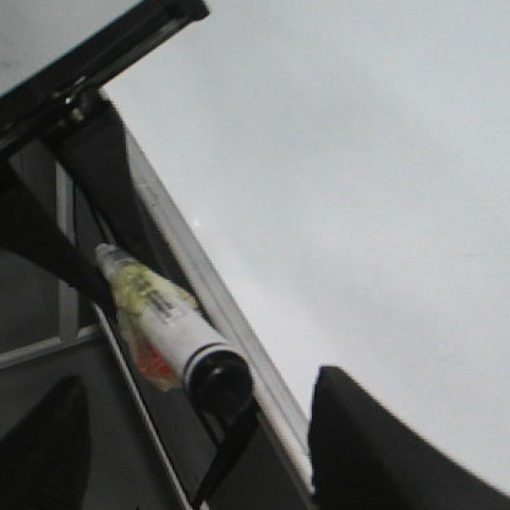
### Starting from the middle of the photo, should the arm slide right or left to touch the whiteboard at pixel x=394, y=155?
Right

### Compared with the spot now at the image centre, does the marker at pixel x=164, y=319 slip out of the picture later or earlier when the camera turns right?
Earlier

